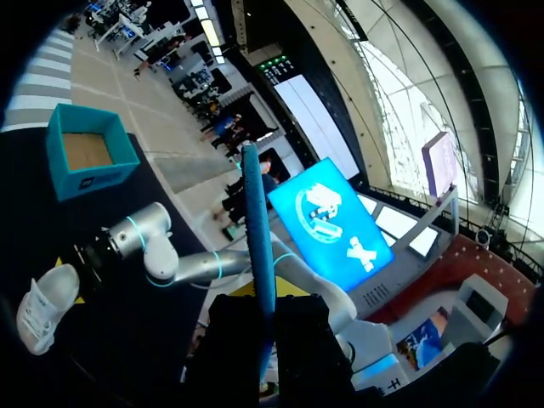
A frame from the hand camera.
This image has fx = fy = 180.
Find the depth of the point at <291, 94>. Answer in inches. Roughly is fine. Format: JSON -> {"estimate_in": 258}
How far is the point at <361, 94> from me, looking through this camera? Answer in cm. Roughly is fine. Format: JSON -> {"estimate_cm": 526}
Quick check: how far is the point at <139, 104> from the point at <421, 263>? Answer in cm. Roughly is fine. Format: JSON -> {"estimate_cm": 553}
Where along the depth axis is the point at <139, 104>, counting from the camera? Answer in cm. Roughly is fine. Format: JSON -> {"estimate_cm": 237}
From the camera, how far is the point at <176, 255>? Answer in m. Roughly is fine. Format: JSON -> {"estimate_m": 0.41}
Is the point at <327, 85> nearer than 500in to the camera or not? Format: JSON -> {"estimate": true}
